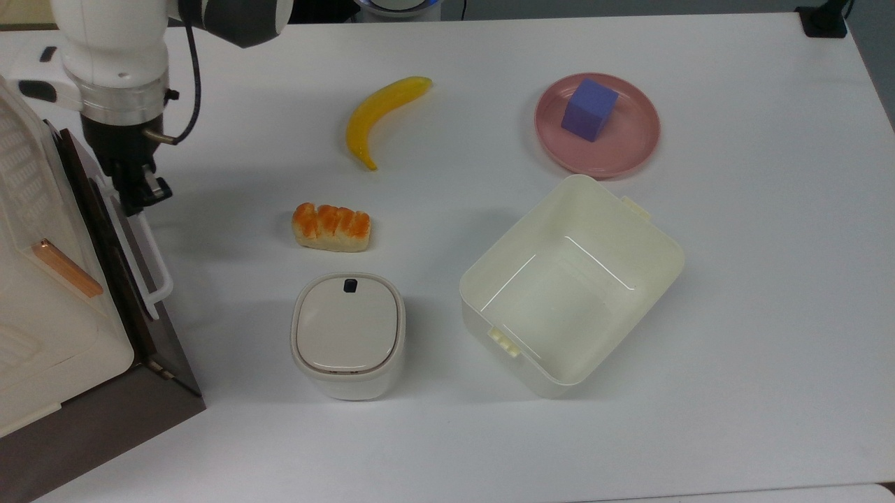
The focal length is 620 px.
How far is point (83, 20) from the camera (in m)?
0.488
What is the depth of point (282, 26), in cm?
60.0
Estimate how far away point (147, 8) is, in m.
0.502
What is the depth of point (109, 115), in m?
0.568
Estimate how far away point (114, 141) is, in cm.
60.3
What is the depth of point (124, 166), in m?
0.652
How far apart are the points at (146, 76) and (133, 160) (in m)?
0.112
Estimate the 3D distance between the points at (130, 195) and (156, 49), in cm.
21.5
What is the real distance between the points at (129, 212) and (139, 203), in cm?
6.4
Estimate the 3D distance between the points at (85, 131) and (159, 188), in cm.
8.8
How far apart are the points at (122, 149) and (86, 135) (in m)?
0.037
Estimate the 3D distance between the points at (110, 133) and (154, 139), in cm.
4.4
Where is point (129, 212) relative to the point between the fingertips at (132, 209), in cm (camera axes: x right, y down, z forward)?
0.1, 0.5, -1.1
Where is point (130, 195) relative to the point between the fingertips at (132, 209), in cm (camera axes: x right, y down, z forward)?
2.0, -1.3, -4.4
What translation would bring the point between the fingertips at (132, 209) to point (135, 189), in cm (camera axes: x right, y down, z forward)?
2.5, -1.9, -4.3
